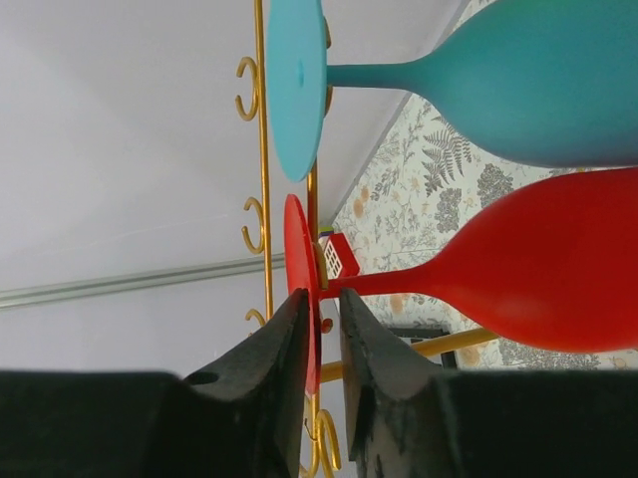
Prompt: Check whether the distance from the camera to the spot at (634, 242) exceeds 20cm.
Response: no

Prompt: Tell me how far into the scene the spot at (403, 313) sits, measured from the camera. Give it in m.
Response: around 0.732m

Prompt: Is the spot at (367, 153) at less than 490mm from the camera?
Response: no

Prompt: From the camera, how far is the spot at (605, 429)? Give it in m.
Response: around 0.030m

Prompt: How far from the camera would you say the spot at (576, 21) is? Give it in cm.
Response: around 13.6cm

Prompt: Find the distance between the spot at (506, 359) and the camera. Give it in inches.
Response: around 20.7in

